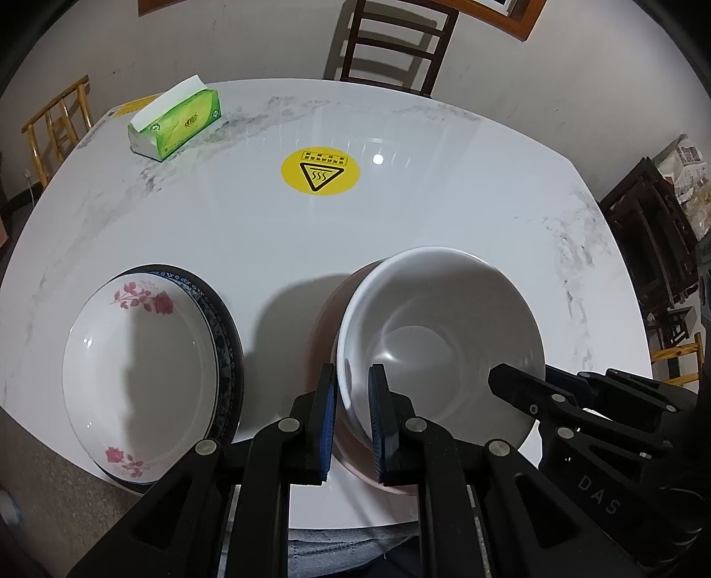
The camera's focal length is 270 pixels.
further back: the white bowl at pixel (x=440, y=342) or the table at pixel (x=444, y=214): the table
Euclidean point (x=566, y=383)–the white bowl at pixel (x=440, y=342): 3 in
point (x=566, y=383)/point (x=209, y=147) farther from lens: point (x=209, y=147)
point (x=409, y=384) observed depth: 7 in
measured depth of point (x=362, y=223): 11 in
